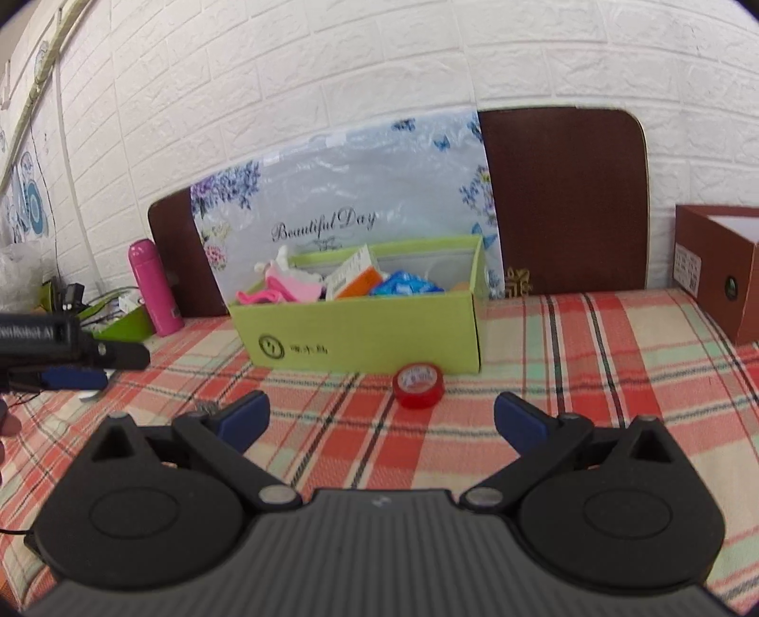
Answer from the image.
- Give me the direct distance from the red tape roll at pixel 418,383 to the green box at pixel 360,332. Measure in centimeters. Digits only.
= 7.5
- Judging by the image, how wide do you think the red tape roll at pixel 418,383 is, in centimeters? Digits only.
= 4.6
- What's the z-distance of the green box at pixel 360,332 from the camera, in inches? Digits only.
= 13.4
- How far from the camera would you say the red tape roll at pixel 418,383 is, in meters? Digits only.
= 0.309
